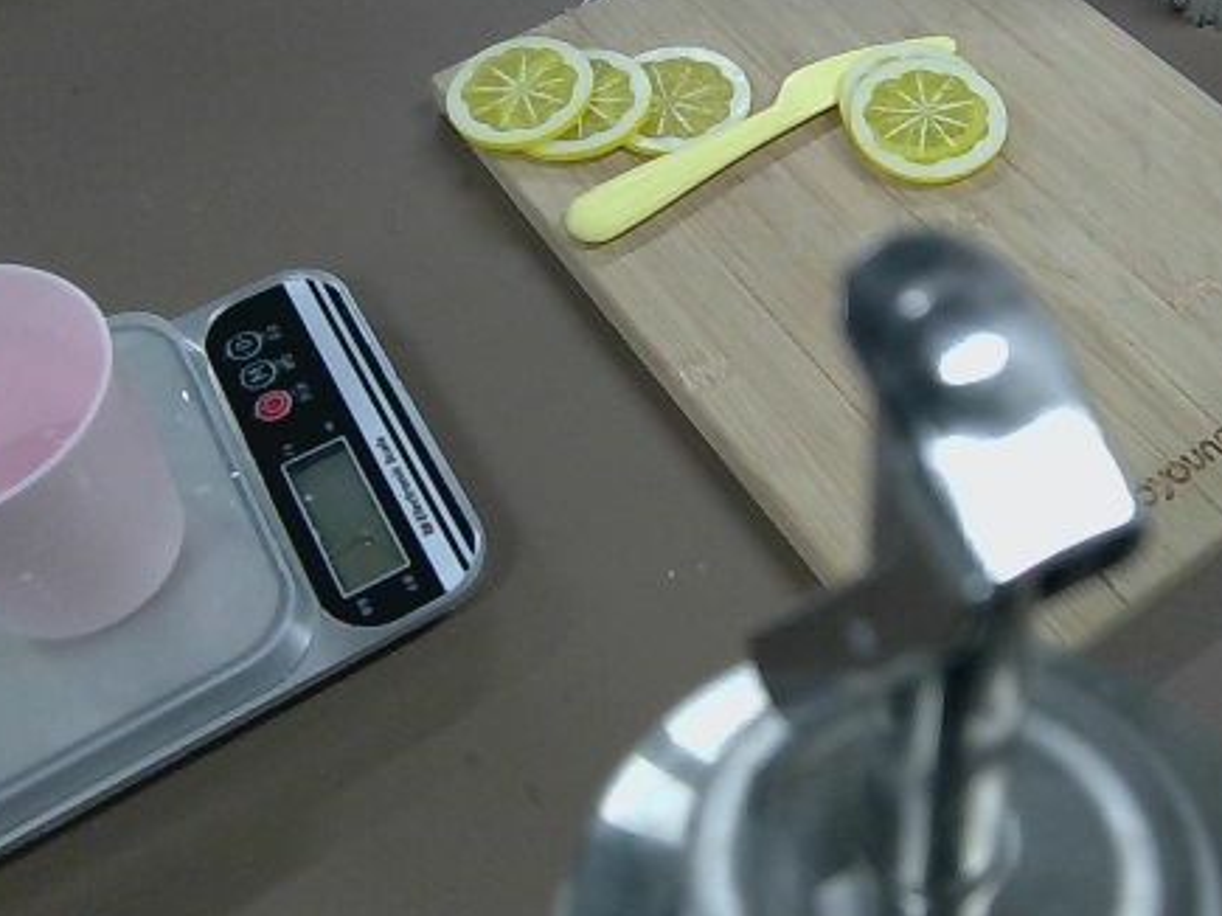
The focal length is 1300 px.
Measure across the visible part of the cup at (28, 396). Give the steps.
True size ≈ 9.6 cm
Opposite edges: (28, 268), (28, 633)
Size in the image = 633 - 268 = 365 px
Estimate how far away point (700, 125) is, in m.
0.490
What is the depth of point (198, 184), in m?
0.509
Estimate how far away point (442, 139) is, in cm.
52.0
